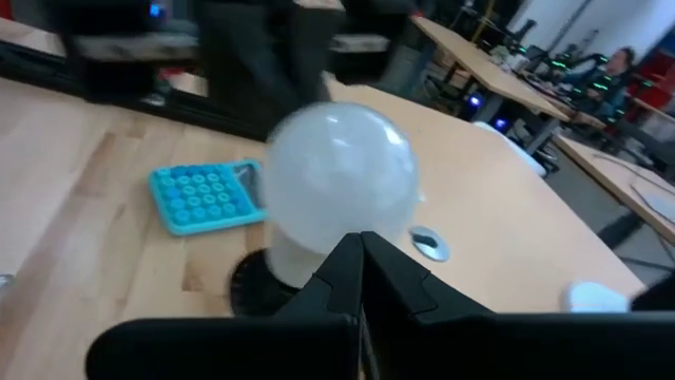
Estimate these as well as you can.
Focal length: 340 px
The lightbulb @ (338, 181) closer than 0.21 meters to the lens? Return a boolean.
True
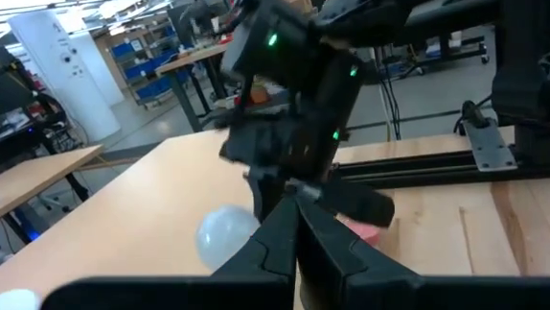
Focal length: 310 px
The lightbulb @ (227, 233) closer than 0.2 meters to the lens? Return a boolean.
False
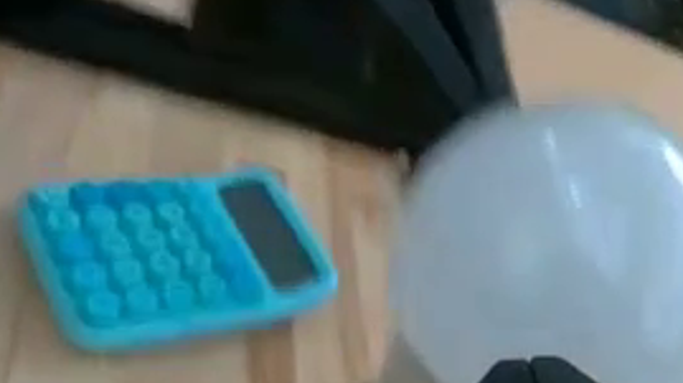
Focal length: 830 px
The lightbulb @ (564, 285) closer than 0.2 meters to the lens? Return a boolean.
True
